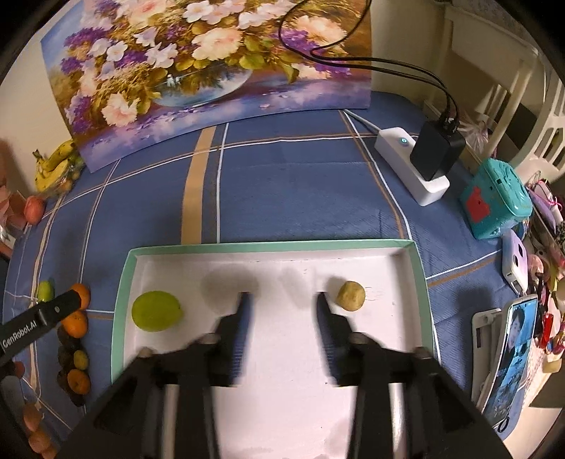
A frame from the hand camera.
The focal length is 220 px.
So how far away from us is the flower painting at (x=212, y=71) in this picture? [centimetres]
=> 23.8 cm
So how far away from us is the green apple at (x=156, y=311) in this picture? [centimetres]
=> 15.7 cm
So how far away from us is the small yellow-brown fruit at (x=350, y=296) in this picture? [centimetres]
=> 16.3 cm
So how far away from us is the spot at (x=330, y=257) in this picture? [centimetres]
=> 19.7 cm
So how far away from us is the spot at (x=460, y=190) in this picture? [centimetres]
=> 22.5 cm
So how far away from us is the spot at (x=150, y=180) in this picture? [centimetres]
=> 27.0 cm
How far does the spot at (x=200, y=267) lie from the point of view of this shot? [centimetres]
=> 20.5 cm
